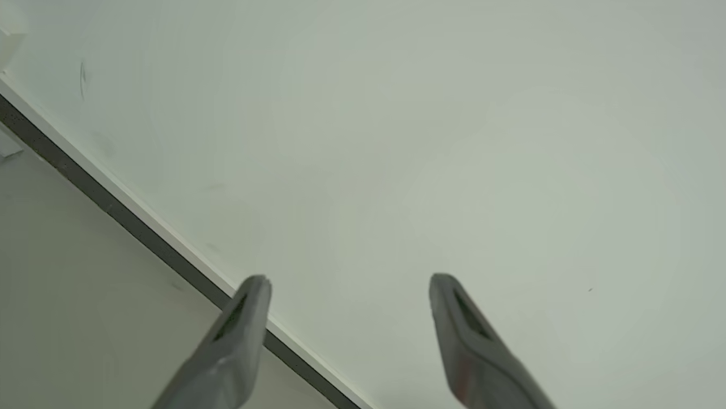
[INFO] 3D distance between pixel (213, 294) and pixel (168, 268) (millimeters): 102
[INFO] est. distance pixel (462, 183) to pixel (643, 257) (millimeters): 372
[INFO] pixel (462, 183) or pixel (525, 392) in front: pixel (525, 392)
[INFO] pixel (643, 257) or pixel (320, 378) farther away: pixel (320, 378)
